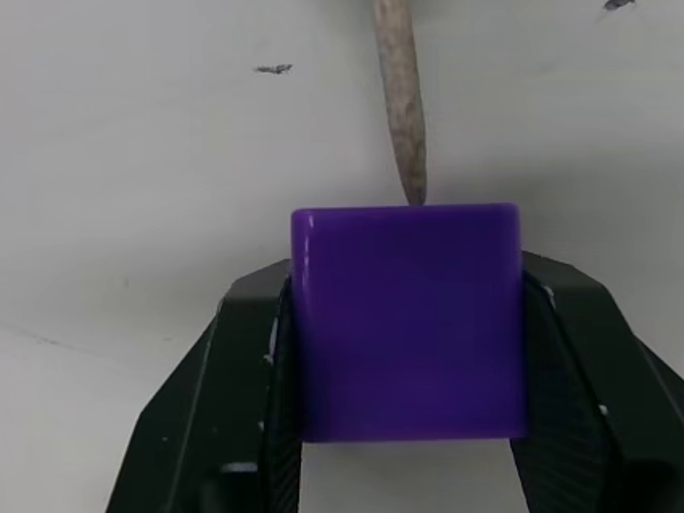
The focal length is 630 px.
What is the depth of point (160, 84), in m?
0.105
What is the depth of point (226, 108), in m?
0.104
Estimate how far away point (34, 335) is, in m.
0.101
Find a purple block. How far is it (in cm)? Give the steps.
Position in the image: (407, 319)
Opposite edges: (405, 206), (411, 439)
Apparent size = sqrt((411 - 405)**2 + (439 - 206)**2) = 233 px
True size ~ 2.8 cm
Depth = focal length * true size / apparent size = 630 * 2.8 / 233 = 7.6 cm
